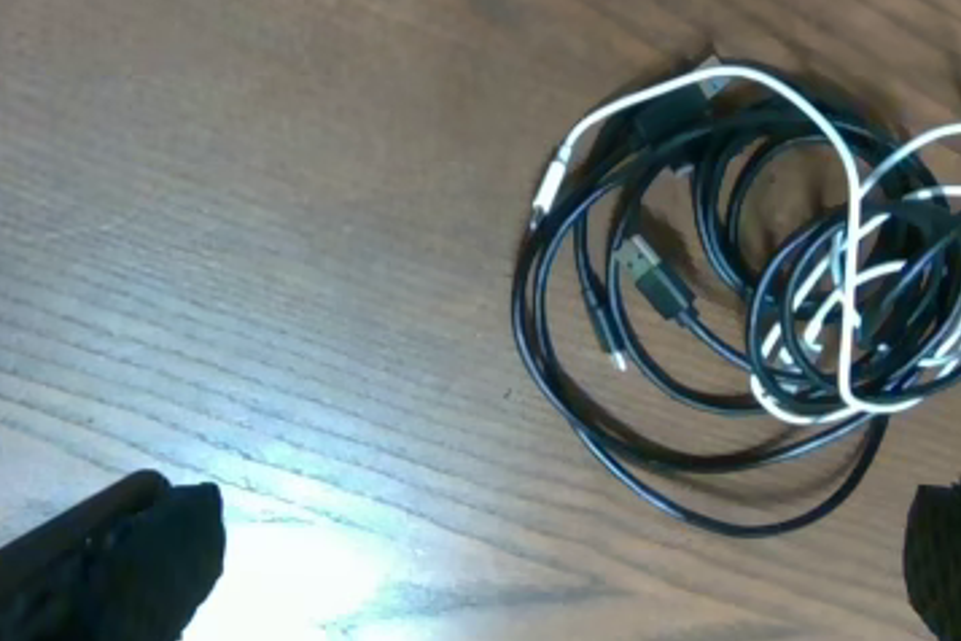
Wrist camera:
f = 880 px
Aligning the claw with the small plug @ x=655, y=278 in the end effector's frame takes 1.3 in to the right and 3.5 in down.
